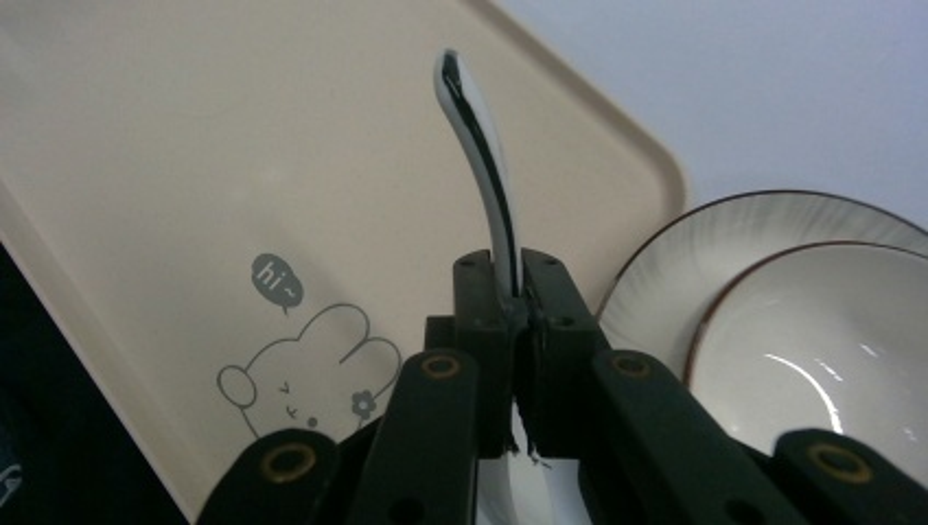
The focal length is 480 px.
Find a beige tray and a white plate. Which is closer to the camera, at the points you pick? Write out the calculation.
Beige tray: pixel (226, 134), depth ≈ 25.0 cm
White plate: pixel (810, 351), depth ≈ 18.4 cm
Comparison: 18.4 < 25.0
Closer to the camera: white plate
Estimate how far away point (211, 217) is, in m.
0.237
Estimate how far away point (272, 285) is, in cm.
22.7
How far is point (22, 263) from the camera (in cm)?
23.0
